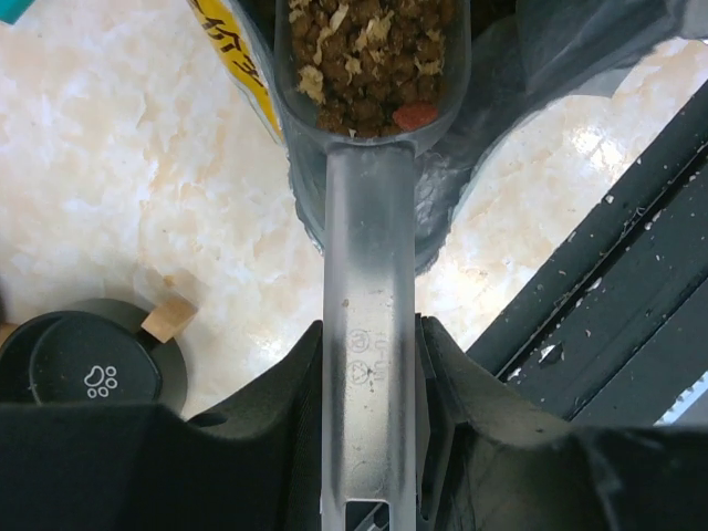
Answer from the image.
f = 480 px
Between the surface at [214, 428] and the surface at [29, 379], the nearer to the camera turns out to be the surface at [214, 428].
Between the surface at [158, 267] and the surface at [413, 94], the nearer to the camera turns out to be the surface at [413, 94].
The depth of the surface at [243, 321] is 387 millimetres.
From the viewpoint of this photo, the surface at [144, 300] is 390 millimetres away.
